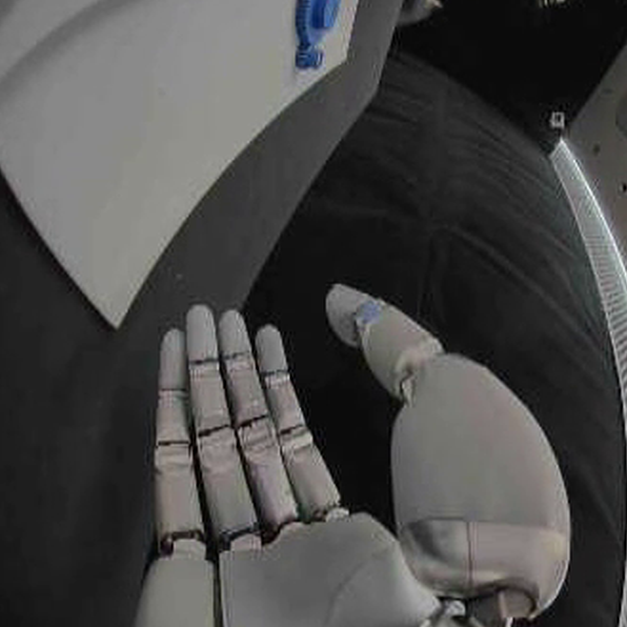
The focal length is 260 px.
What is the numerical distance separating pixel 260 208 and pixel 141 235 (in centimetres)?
17.3

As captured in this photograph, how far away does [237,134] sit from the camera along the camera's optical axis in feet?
0.618

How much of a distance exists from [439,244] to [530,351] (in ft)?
1.862

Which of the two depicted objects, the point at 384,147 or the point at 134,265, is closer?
the point at 134,265

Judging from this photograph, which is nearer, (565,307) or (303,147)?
(303,147)

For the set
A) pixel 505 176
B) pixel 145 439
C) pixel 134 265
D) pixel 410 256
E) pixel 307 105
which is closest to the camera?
pixel 134 265

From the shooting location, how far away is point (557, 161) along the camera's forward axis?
206.3 centimetres

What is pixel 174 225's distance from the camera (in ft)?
0.524

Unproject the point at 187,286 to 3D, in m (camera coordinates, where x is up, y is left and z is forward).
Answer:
(0.020, 0.104, 0.204)

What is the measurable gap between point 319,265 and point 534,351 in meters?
0.988

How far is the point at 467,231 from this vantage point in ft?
3.388

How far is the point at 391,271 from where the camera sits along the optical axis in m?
0.844

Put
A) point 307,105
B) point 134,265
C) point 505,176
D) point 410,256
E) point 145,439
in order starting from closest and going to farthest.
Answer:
point 134,265 → point 145,439 → point 307,105 → point 410,256 → point 505,176

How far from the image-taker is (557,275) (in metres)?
1.178

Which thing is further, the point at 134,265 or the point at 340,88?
the point at 340,88

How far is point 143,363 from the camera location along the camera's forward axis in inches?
6.66

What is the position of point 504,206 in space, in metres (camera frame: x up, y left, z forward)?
(0.559, -1.094, 1.236)

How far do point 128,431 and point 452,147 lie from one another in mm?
1733

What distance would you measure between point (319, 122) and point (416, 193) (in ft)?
2.669

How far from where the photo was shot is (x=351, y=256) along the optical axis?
0.832m

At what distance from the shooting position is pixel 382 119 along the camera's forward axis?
122.4 centimetres

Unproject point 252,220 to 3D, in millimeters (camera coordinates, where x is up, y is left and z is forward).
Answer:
(85, 69, 285)

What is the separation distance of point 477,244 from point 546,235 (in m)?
0.918
